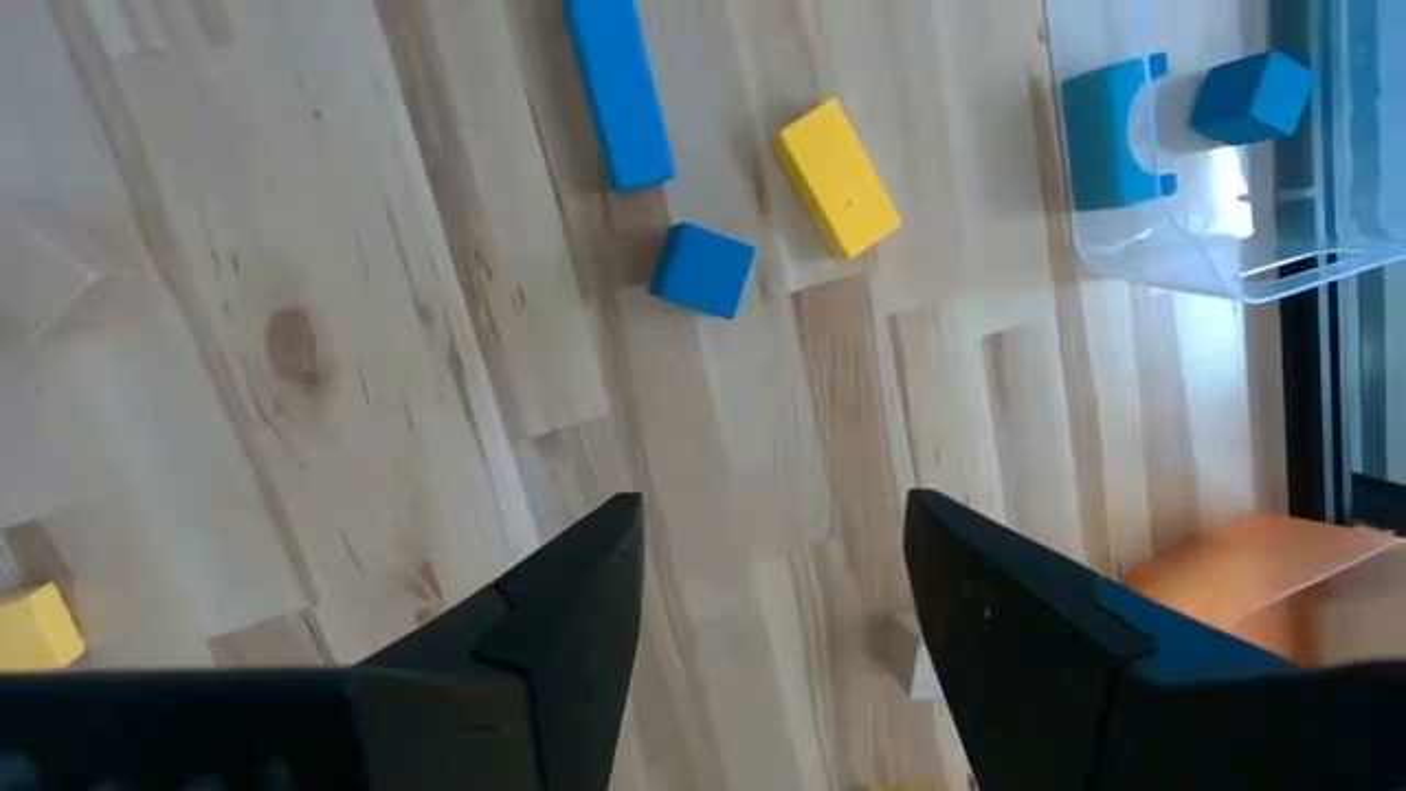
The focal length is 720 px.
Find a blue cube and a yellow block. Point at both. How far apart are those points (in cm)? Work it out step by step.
Blue cube: pixel (704, 269), depth ≈ 27.6 cm
Yellow block: pixel (838, 179), depth ≈ 29.6 cm
Gap in the image plane ≈ 6.9 cm
Depth gap = 29.6 − 27.6 = 2.0 cm
Straight-line distance = √(gap in the image plane² + depth gap²) = √(6.9² + 2.0²) = 7.2 cm
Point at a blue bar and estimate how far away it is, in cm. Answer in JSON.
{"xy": [620, 88], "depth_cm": 26.8}
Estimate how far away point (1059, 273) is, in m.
0.35
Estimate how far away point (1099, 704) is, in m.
0.06
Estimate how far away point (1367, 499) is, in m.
0.43
